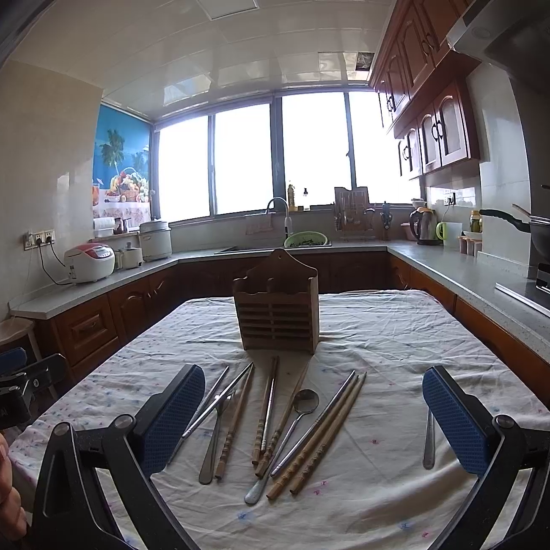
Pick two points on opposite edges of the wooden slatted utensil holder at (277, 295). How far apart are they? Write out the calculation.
True size ≈ 18.8 cm
Edge pixels: (274, 250), (276, 349)
Size in pixels = √((276 − 274)² + (349 − 250)²) = 99 px
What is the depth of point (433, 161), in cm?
125.5
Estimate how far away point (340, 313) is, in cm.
64.8
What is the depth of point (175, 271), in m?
1.63
